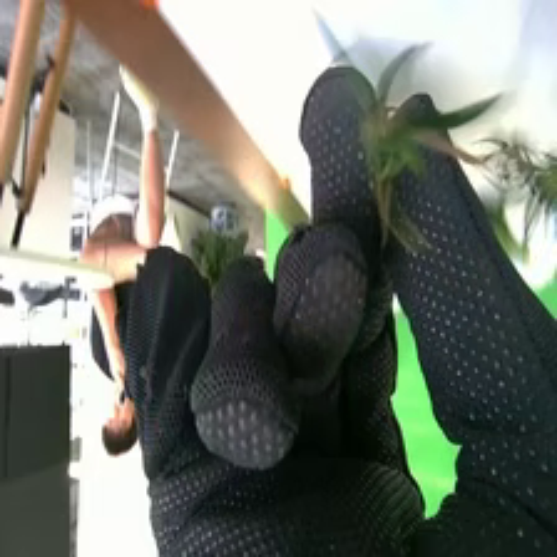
What depth does the camera see point x=11, y=351 at? [cm] Reply in plain English.
Answer: Roughly 60.9 cm.
i need the depth for point x=55, y=506
[cm] Reply in plain English.
Answer: Point x=55, y=506 sits about 68.8 cm away.
How far does the camera sit from point x=31, y=471? [cm] Reply in plain English.
Answer: About 63.6 cm from the camera.
Give the depth of point x=48, y=389 relative to the camera. [cm] Reply in plain English.
Answer: That's 65.8 cm.
